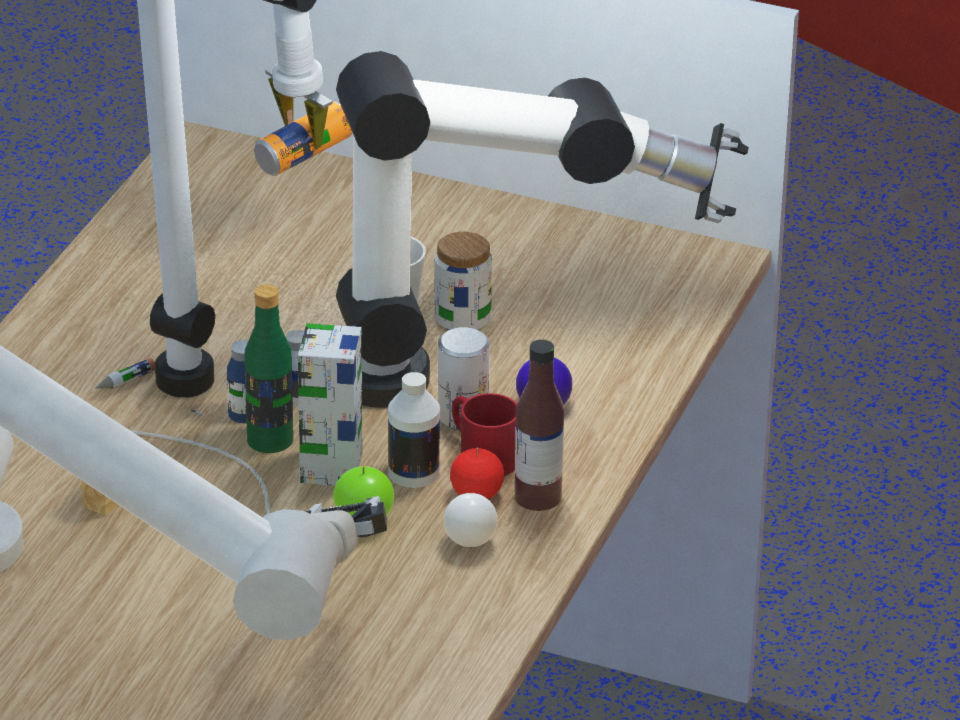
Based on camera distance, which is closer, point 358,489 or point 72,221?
point 358,489

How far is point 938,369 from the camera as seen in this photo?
6.443m

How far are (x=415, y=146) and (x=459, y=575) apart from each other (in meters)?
0.540

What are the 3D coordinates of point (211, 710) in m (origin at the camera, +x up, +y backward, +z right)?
(-0.411, -4.434, -0.315)

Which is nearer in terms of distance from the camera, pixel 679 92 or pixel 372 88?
pixel 372 88

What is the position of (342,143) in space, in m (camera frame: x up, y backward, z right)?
(0.311, -5.428, -0.197)

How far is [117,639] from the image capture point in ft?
14.892

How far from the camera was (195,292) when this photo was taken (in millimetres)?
4881

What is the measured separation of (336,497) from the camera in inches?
185.13

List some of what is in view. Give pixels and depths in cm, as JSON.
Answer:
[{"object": "bottle", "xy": [268, 377], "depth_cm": 478.2}, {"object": "marker", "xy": [127, 374], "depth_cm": 496.3}]

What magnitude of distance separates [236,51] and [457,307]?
0.608 m

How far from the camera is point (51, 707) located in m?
4.435

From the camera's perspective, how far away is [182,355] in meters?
4.924

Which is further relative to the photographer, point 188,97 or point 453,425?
point 188,97

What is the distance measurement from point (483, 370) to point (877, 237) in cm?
206.5

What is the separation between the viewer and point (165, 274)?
4.853 metres

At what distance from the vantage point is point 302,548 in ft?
14.054

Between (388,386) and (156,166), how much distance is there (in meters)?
0.433
